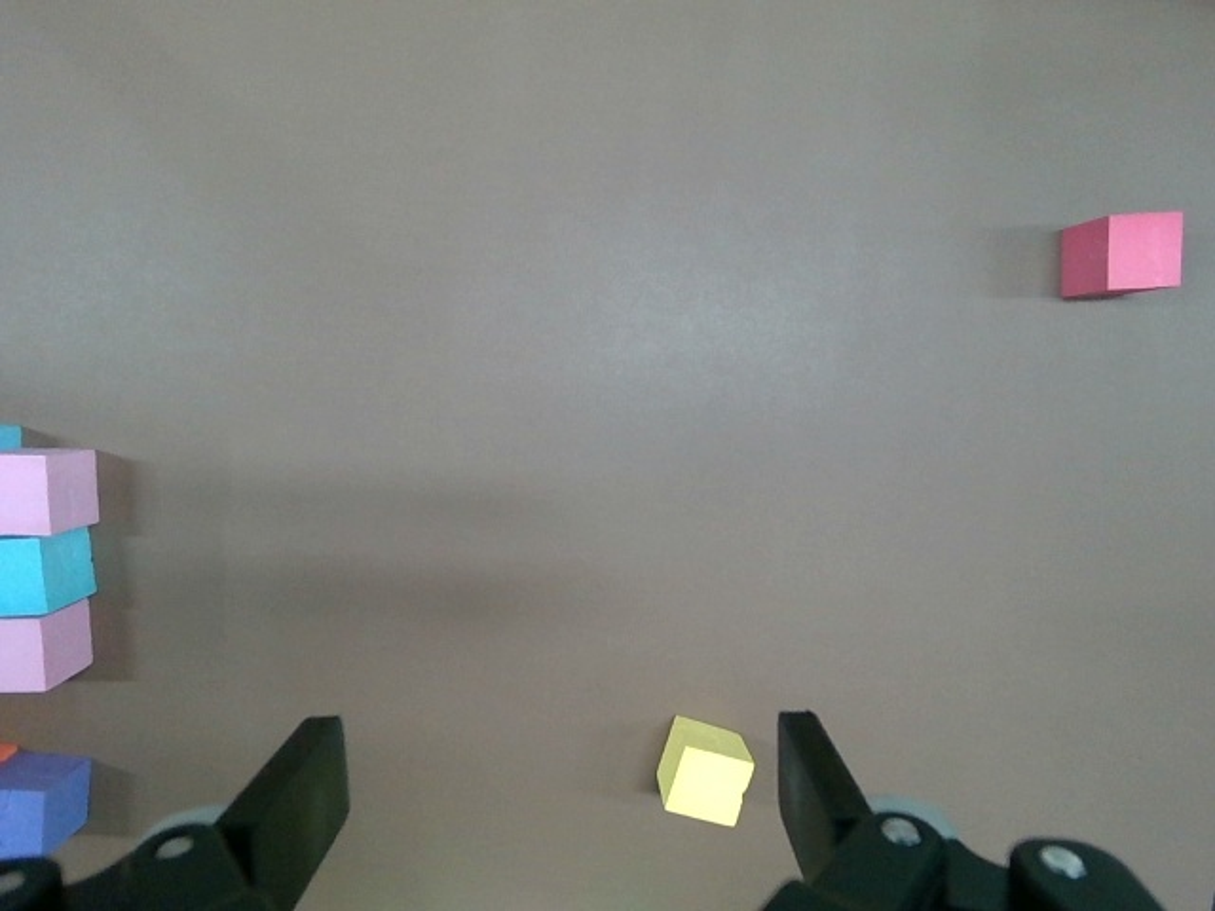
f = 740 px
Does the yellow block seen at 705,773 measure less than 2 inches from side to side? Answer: no
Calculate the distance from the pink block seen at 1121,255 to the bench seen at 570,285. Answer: The distance is about 17.6 inches.
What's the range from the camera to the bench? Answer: Around 24.5 inches.
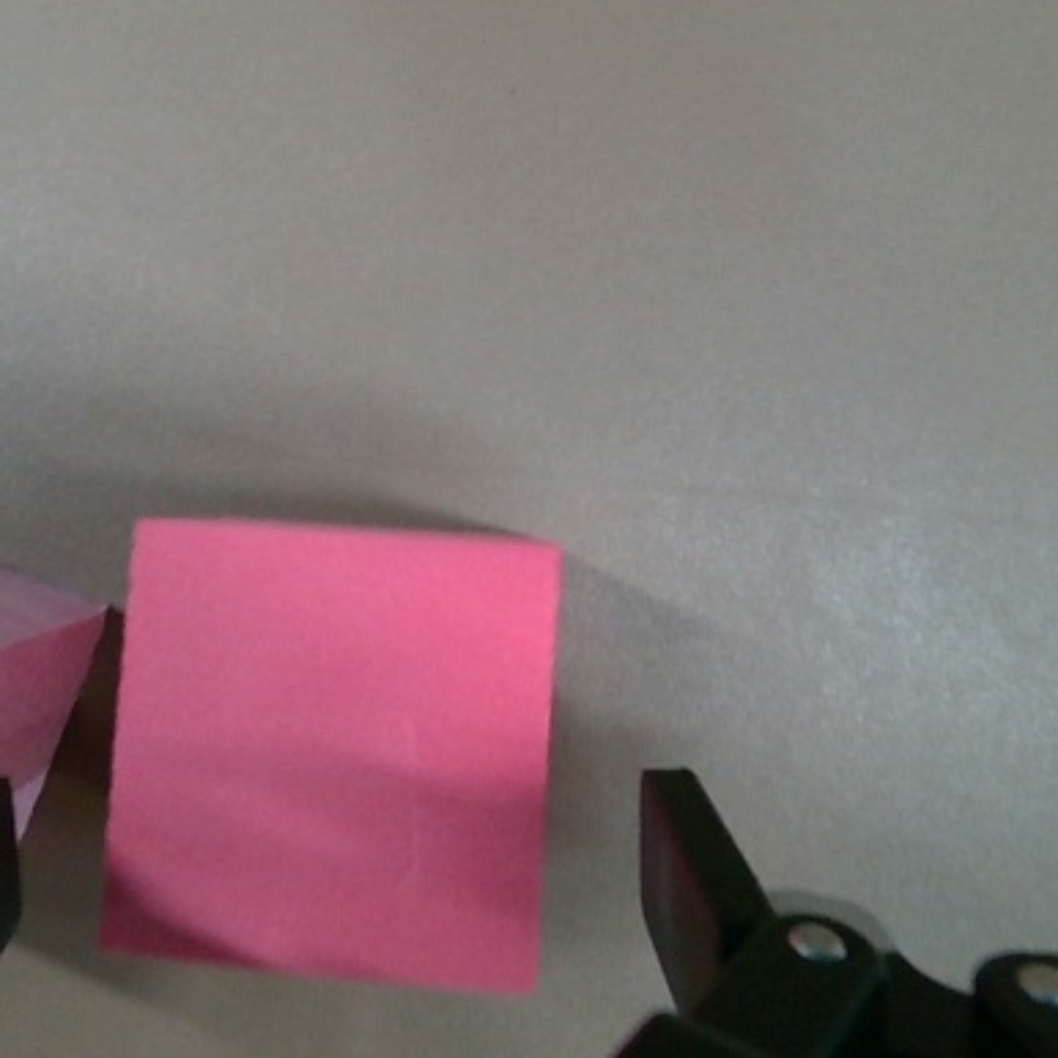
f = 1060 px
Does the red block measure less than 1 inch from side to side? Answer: no
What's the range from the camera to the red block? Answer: Around 5.5 inches.
